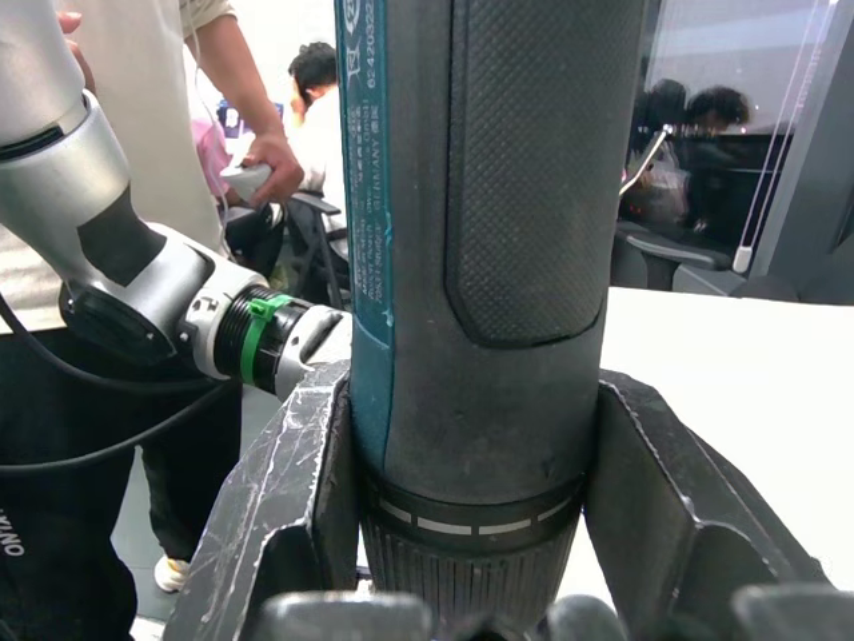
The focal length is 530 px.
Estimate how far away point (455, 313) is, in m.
0.063
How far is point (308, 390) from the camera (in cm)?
8.0
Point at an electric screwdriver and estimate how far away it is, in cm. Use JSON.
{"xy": [485, 120], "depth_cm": 5.6}
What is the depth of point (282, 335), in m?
0.275
